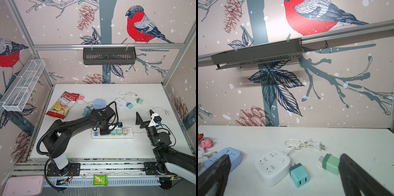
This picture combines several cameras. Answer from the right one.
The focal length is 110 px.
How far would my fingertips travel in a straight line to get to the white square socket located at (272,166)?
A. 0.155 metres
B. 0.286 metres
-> B.
